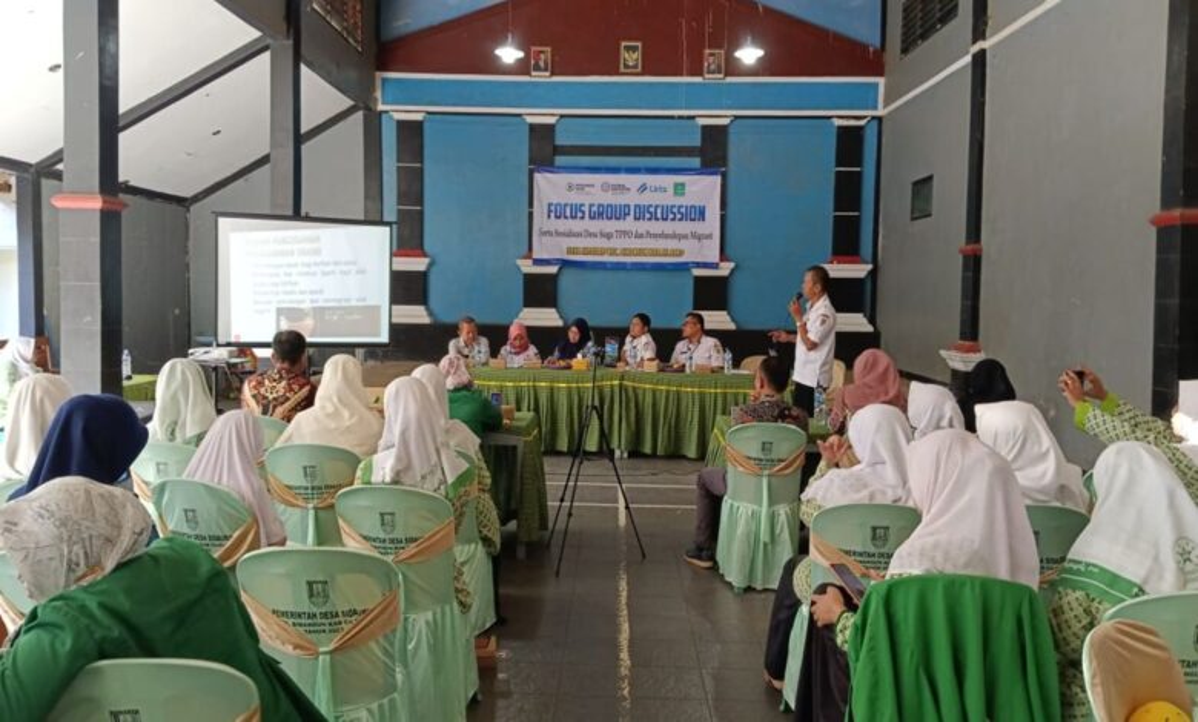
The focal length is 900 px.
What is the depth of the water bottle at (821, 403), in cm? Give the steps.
Endpoints: (821, 386), (820, 421)
Real size ≈ 21.9 cm
Apparent size = √((821 - 820)² + (421 - 386)²) = 35 px
Distance from the camera = focal length · real size / apparent size = 900 · 21.9 / 35 = 563.1 cm
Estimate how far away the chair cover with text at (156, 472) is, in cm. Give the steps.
Endpoints: (194, 446), (150, 511)
Real size ≈ 30.7 cm
Apparent size = √((194 - 150)² + (511 - 446)²) = 78 px
Distance from the camera = focal length · real size / apparent size = 900 · 30.7 / 78 = 354.2 cm
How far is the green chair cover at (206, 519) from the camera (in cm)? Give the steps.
Endpoints: (152, 489), (260, 547)
Real size ≈ 36.4 cm
Apparent size = √((260 - 152)² + (547 - 489)²) = 123 px
Distance from the camera = focal length · real size / apparent size = 900 · 36.4 / 123 = 266.3 cm
